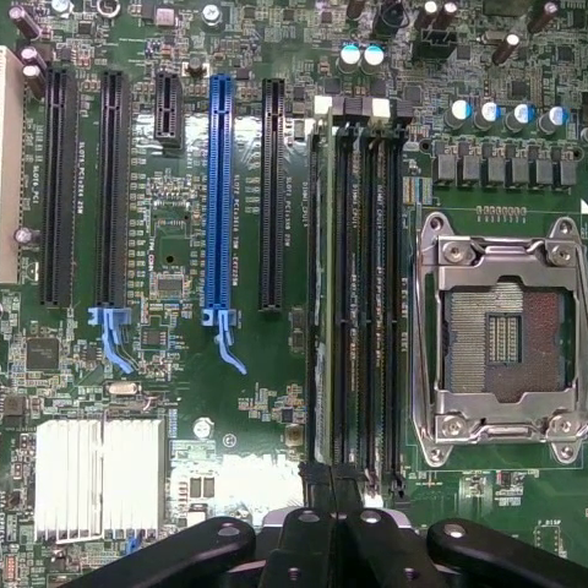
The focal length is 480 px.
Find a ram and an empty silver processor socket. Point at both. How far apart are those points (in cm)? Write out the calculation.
Ram: at (330, 308), depth ~ 18.7 cm
Empty silver processor socket: at (510, 325), depth ~ 20.0 cm
Offset in the image plane ~ 7.6 cm
Depth offset = 20.0 - 18.7 = 1.3 cm
Total distance = sqrt(offset in the image plane**2 + depth offset**2) = sqrt(7.6**2 + 1.3**2) = 7.7 cm
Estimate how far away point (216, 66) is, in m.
0.197
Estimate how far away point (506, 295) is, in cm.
20.0
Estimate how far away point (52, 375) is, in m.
0.187
